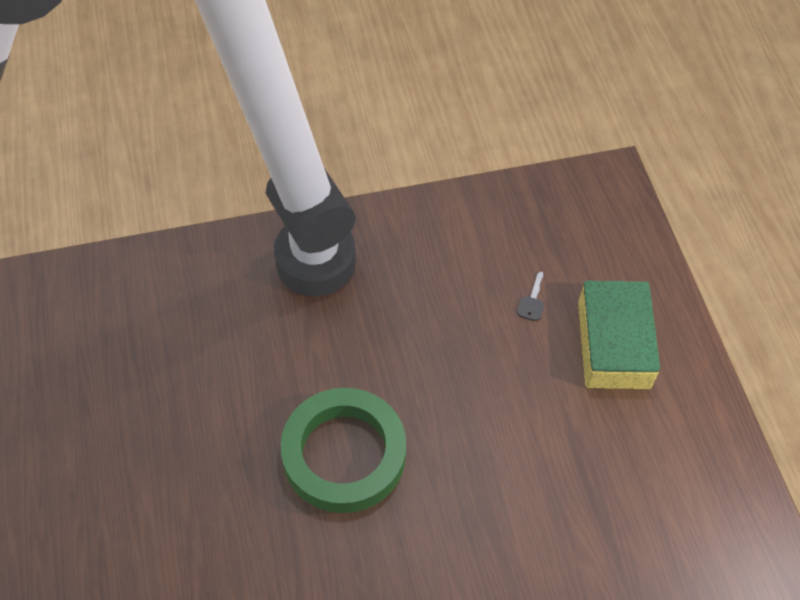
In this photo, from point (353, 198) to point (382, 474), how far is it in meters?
0.323

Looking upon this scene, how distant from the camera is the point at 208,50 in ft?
7.203

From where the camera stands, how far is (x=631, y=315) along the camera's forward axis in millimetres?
1022

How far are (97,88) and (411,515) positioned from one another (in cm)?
146.0

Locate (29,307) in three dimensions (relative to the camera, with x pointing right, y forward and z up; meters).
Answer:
(-0.364, 1.066, -0.007)

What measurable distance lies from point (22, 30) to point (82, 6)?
0.433 ft

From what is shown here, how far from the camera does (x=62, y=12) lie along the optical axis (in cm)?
224.8

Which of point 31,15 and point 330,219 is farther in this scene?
point 330,219

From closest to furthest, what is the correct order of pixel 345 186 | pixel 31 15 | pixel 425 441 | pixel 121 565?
pixel 31 15 < pixel 121 565 < pixel 425 441 < pixel 345 186

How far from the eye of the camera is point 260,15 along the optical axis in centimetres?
76.9

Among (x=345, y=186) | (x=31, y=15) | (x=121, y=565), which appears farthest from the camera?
(x=345, y=186)

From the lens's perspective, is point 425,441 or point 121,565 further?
point 425,441

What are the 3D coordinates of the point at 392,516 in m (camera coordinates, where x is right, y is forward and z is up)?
(-0.007, 0.956, -0.191)

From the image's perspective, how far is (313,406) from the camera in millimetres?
986

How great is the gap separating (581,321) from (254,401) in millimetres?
323

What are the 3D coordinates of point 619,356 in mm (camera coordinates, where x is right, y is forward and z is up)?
(202, 998, -52)

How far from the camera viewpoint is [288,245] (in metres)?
1.066

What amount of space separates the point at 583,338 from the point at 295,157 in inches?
13.12

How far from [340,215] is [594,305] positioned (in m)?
0.255

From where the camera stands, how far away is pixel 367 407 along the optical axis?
3.234 feet

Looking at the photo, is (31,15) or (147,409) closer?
(31,15)

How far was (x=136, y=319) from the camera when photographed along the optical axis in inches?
41.74

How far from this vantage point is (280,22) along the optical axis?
2239mm
